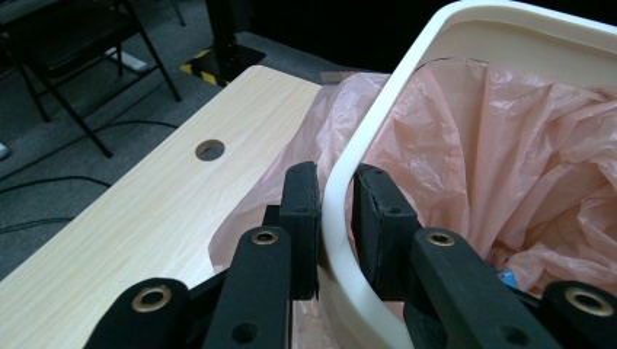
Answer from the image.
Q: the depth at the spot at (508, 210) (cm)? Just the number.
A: 19.3
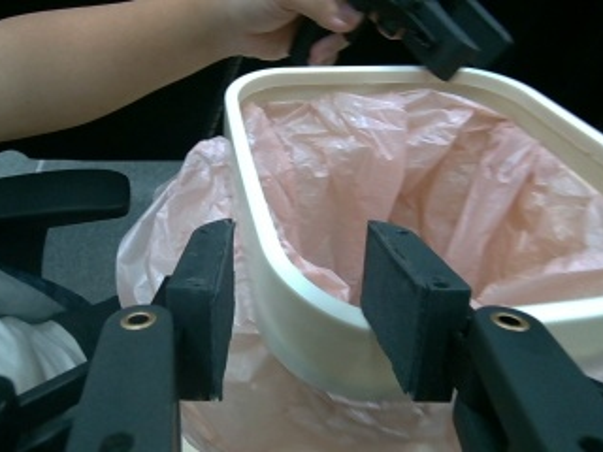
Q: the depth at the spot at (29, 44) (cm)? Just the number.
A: 31.8
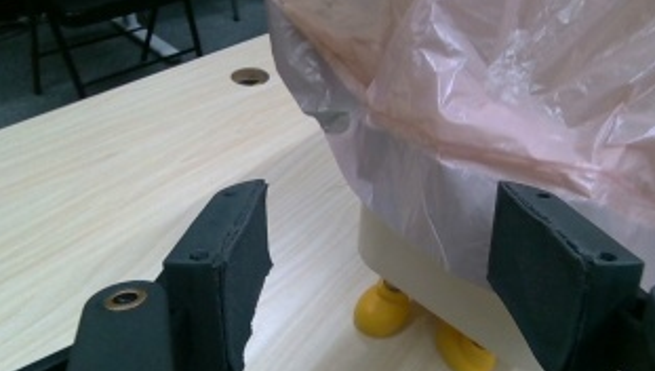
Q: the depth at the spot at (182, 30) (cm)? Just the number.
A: 213.2
